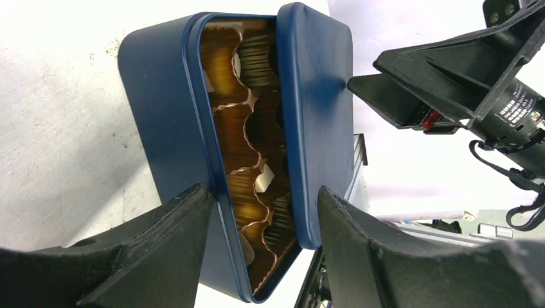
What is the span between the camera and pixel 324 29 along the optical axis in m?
0.222

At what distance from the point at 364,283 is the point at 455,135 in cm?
58.7

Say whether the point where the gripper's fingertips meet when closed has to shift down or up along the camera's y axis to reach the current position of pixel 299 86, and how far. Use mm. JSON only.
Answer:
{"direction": "up", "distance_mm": 62}

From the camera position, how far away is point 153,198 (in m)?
0.178

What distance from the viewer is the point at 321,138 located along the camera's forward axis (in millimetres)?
225

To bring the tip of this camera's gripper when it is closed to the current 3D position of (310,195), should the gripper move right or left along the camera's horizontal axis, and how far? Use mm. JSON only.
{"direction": "right", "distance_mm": 34}

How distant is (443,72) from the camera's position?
0.684 ft

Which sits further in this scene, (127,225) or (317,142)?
(317,142)

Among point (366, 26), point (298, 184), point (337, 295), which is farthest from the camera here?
point (366, 26)

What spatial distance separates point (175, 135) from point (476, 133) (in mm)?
275

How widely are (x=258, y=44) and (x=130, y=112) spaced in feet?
0.332

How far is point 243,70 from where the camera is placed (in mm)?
217

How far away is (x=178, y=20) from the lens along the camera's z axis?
13.6 cm

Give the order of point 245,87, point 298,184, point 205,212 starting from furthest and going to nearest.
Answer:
point 298,184
point 245,87
point 205,212

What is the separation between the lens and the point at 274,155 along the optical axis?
0.229 metres

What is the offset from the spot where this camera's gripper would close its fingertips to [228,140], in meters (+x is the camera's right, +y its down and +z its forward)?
(-0.024, -0.029, 0.039)

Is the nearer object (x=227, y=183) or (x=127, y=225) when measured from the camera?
(x=127, y=225)

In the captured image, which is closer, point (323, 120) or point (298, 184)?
point (298, 184)

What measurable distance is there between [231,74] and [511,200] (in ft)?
2.475

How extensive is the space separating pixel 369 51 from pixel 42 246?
1.642 feet

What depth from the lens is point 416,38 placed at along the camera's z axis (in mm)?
442

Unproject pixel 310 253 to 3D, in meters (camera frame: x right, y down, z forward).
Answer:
(0.058, 0.143, 0.414)

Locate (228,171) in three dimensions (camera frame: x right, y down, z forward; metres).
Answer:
(-0.028, 0.009, 0.181)

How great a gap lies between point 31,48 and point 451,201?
79.4 cm

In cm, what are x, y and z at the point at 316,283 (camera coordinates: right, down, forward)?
(6.9, 19.1, 41.9)

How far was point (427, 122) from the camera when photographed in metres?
0.273

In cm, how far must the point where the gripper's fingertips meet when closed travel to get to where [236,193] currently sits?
6.3
